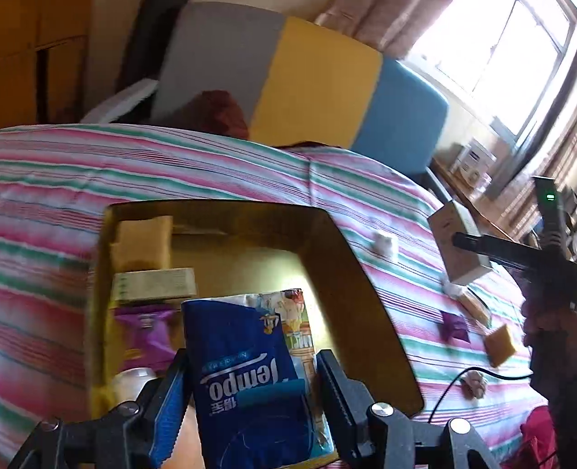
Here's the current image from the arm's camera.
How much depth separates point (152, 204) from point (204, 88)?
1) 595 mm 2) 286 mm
1)
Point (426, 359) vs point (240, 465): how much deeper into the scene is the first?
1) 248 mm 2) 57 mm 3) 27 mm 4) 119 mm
1)
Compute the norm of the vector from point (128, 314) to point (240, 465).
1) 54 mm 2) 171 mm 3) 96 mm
2)
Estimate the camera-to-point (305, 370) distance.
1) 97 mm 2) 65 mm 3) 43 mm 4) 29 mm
1)
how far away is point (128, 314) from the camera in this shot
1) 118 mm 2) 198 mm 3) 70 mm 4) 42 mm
2)
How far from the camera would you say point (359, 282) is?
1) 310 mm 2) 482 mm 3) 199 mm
1)
